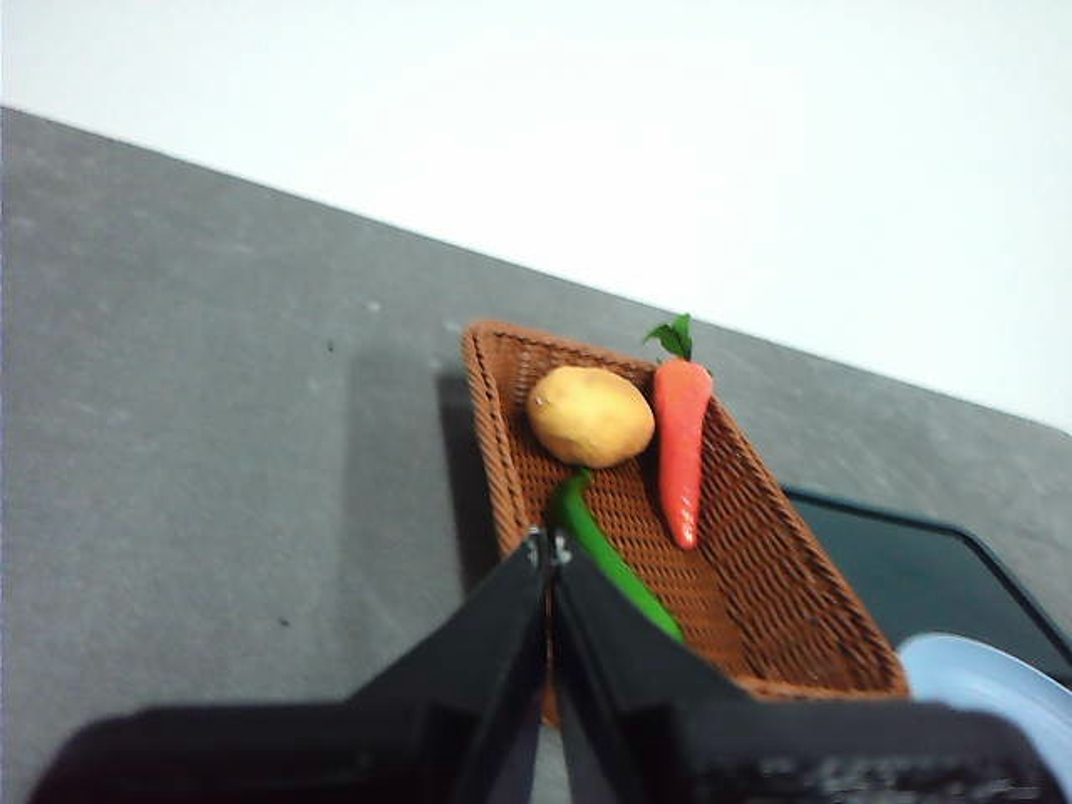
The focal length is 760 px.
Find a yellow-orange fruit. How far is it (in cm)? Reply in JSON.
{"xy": [592, 416], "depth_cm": 45.4}
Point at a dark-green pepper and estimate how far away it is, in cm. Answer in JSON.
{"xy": [612, 555], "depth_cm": 37.9}
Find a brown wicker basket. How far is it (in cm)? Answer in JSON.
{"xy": [788, 592], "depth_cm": 40.8}
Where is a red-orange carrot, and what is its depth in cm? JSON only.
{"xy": [680, 448], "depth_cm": 48.0}
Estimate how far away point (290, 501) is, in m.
0.379
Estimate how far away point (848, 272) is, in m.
0.878
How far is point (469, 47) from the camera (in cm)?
68.5
